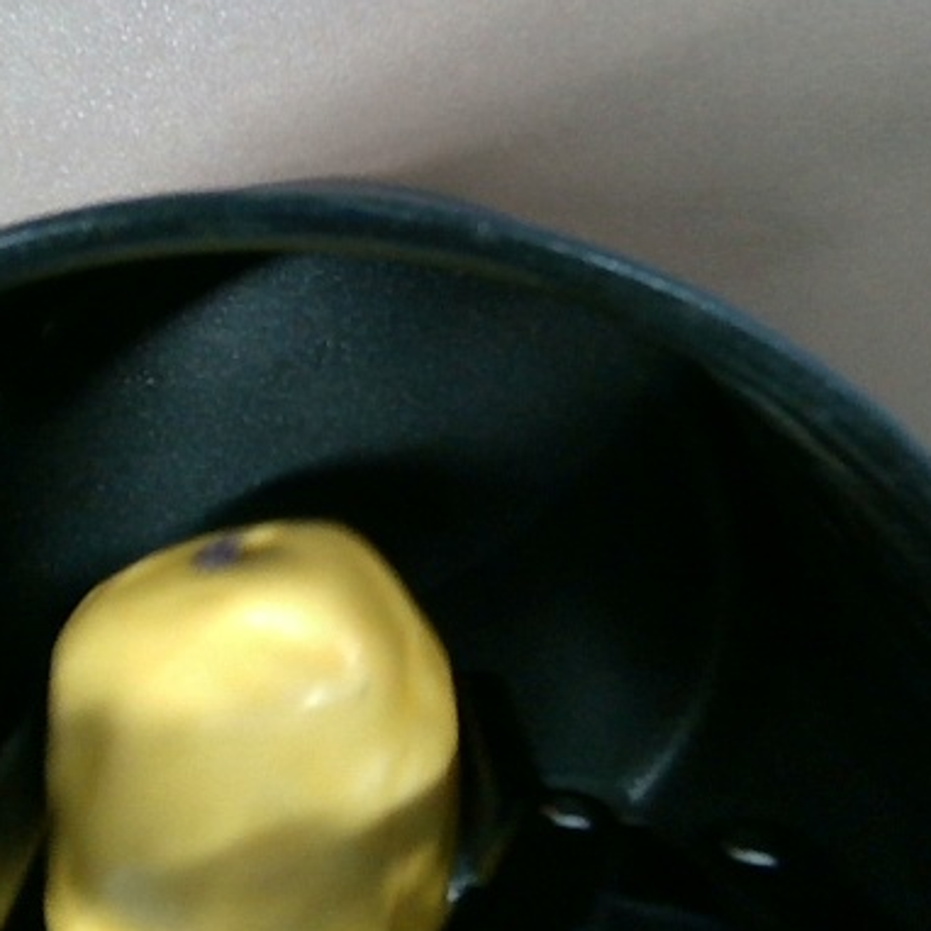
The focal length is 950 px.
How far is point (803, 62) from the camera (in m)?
0.151
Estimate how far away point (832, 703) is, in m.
0.158
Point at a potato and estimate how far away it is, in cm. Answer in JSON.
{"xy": [249, 746], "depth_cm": 12.3}
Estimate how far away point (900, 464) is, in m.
0.081
